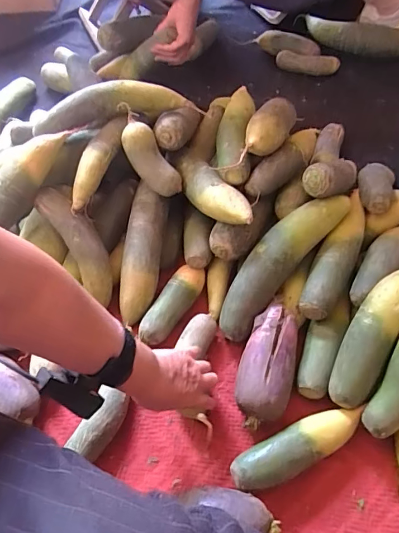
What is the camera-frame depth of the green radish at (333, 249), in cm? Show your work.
Edge pixels: (358, 190), (307, 319)
Actual span across the view ≈ 20.6 cm
Span in the image = √((358 - 307)² + (319 - 190)²) = 139 px
Focal length ≈ 430 px
Depth = focal length × actual span / span in the image = 430 × 20.6 / 139 = 63.7 cm
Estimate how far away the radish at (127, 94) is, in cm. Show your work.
Edge pixels: (32, 130), (193, 105)
Actual span across the view ≈ 25.6 cm
Span in the image = √((193 - 32)² + (130 - 105)²) = 163 px
Depth = focal length × actual span / span in the image = 430 × 25.6 / 163 = 67.5 cm
